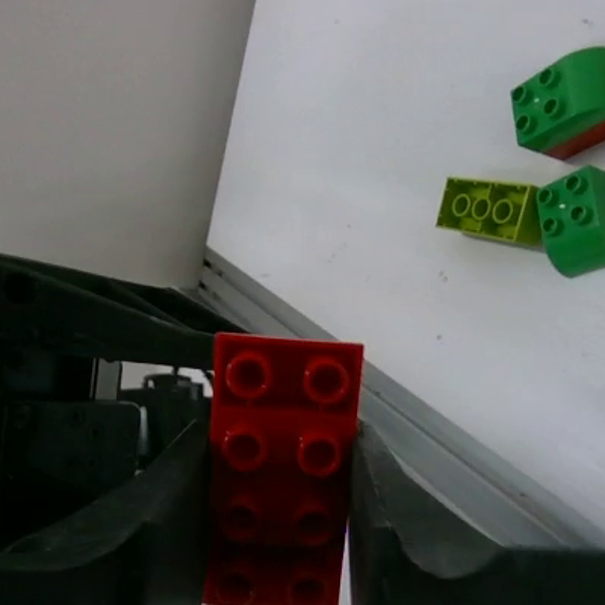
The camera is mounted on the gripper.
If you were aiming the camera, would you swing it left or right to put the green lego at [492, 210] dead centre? Right
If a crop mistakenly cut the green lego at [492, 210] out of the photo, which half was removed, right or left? Right
